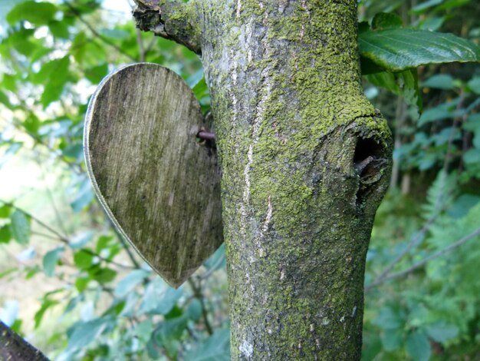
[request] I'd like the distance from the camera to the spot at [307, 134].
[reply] 30.8 cm
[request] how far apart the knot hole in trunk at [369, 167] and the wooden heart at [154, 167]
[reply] 13.7 cm
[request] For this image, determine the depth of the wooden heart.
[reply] 34.6 cm
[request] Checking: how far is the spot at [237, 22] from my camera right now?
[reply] 31.9 cm
